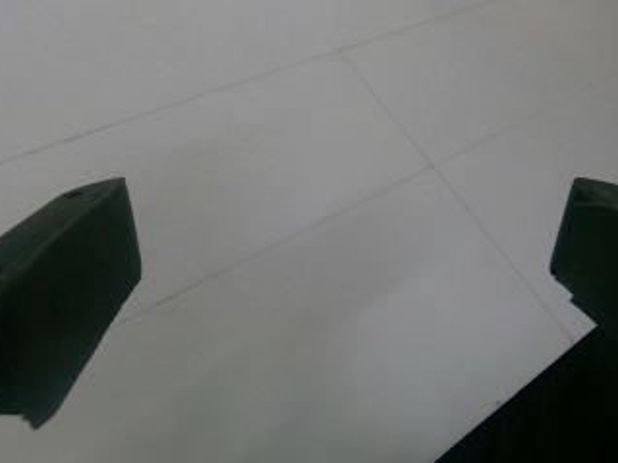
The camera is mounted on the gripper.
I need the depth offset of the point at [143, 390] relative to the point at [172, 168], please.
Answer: around -44 mm
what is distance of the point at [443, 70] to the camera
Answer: around 255 mm
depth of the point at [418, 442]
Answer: around 160 mm
